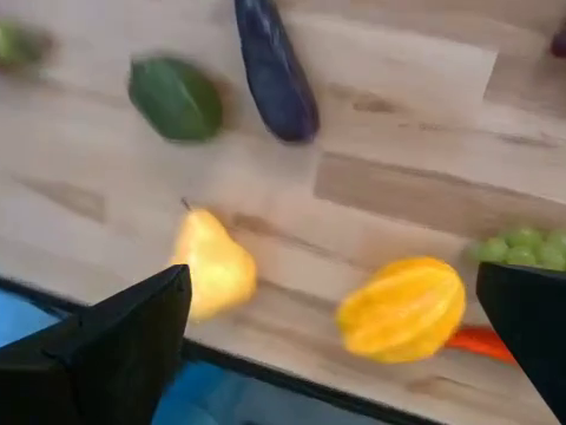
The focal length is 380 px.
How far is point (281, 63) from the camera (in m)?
0.257
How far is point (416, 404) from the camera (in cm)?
35.7
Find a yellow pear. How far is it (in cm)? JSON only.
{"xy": [221, 263], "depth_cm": 29.6}
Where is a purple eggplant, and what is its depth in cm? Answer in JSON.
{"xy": [276, 77], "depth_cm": 25.8}
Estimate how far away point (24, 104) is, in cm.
34.7
